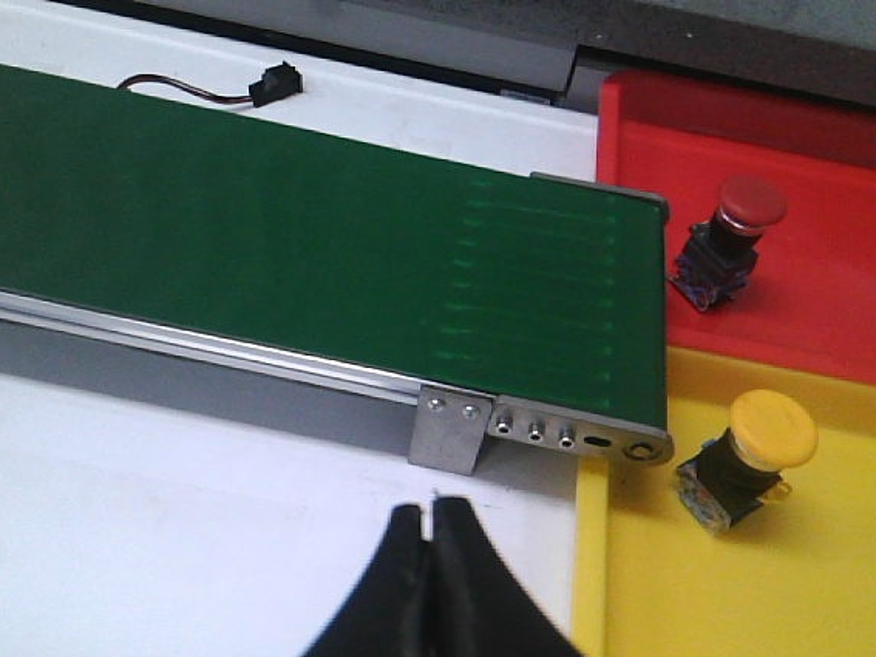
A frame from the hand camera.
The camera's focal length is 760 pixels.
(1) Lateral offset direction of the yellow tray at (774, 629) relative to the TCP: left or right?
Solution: right
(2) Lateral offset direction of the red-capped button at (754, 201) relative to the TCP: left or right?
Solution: right
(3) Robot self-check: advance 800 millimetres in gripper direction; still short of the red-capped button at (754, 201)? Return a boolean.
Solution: false
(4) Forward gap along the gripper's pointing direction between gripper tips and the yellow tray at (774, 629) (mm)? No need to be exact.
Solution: 189 millimetres
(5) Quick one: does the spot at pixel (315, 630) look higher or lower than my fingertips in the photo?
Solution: lower
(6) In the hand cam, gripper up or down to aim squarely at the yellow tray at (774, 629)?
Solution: down
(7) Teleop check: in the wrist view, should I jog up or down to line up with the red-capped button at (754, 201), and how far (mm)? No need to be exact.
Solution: 2 millimetres up
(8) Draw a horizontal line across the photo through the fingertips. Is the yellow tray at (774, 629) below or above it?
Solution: below
